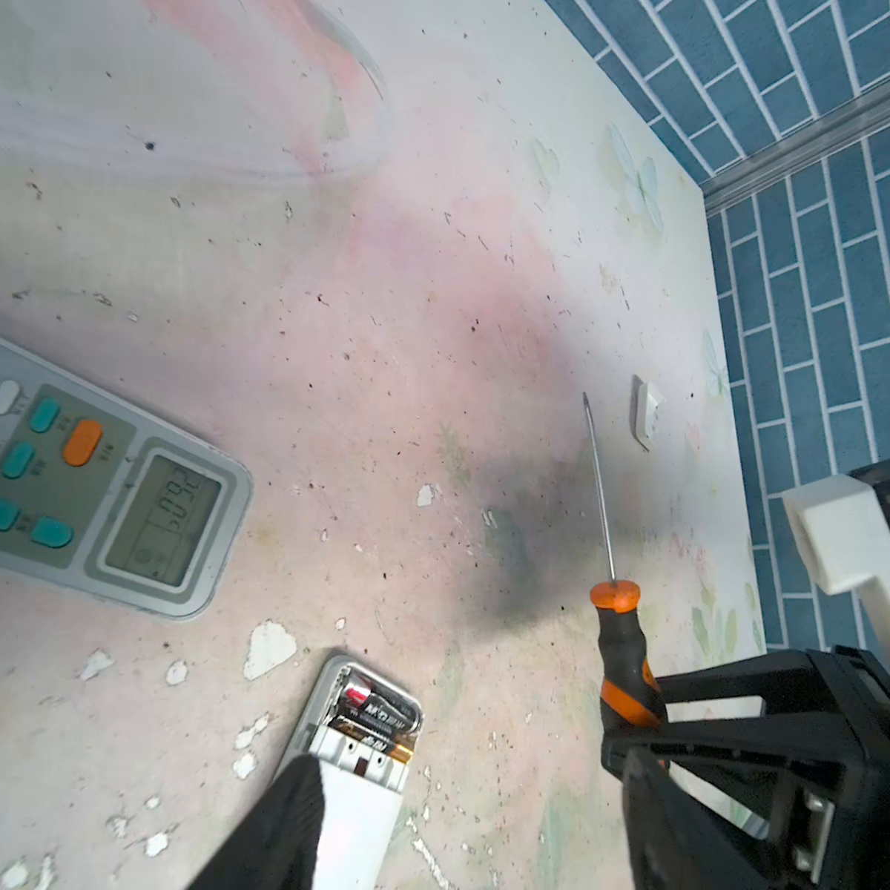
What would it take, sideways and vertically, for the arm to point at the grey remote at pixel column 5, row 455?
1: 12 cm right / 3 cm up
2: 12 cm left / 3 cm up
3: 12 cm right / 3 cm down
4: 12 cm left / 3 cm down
2: 12 cm left / 3 cm up
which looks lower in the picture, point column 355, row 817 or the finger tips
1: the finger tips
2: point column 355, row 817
2: point column 355, row 817
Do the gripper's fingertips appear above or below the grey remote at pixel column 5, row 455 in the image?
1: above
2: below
2: below
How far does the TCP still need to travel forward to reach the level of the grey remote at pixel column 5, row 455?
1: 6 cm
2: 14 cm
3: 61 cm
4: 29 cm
1: 6 cm
